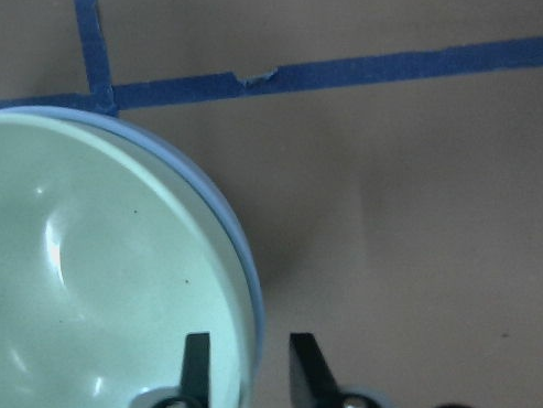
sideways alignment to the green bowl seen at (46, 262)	left: 8 centimeters
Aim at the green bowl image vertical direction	up
